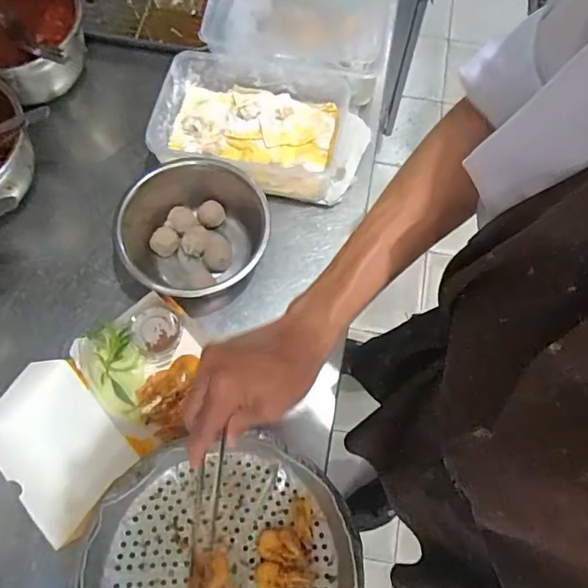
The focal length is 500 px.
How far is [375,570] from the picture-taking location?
128.4cm

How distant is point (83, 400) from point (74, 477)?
7.9cm

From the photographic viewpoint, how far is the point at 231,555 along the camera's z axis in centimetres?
49.1

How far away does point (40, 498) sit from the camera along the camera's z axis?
516 mm

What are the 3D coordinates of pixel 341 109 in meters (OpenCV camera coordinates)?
(0.067, -0.261, 0.704)

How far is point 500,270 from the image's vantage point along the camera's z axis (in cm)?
27.9

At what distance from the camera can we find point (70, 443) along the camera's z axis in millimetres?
537

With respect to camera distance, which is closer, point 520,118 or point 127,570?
point 520,118

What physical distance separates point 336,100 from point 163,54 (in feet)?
0.93

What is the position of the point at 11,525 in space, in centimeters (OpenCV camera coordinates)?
(-29.9, 24.5, 53.8)

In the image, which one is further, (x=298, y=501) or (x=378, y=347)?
(x=378, y=347)

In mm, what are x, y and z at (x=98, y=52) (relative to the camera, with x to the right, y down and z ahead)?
(-290, -361, 759)

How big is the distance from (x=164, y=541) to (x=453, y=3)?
7.491 feet

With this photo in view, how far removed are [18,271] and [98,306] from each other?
0.398 feet

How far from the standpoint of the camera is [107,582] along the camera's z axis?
470mm

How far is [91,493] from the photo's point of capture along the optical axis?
0.52 m

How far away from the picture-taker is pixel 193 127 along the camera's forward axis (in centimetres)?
69.0

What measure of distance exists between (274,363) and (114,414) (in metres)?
0.26

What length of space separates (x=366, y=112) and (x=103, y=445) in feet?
1.83

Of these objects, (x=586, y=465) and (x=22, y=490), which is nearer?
(x=586, y=465)

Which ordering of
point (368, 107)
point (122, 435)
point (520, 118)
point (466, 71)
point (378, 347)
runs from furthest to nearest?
point (368, 107) > point (378, 347) > point (122, 435) > point (466, 71) > point (520, 118)

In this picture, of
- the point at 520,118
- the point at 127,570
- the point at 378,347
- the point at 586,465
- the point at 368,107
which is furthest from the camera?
the point at 368,107

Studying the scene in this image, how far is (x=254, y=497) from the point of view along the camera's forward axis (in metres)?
0.50
